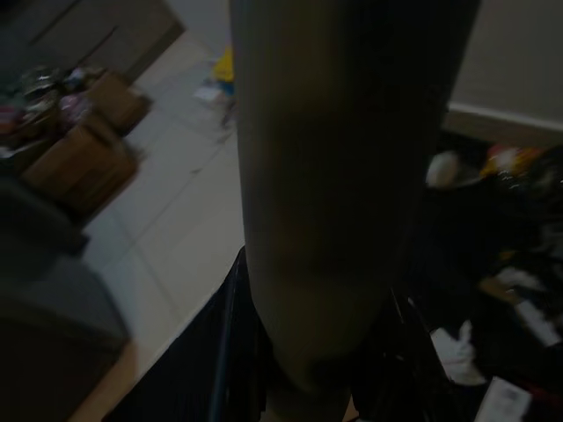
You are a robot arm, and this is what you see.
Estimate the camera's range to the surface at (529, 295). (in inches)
23.6 inches
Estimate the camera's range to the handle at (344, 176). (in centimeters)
5.6 centimeters
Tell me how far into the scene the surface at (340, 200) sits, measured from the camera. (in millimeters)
58 millimeters
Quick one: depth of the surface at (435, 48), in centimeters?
4.7 centimeters
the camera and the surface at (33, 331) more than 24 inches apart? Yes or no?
yes
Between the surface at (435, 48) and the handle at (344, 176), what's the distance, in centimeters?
2.1 centimeters
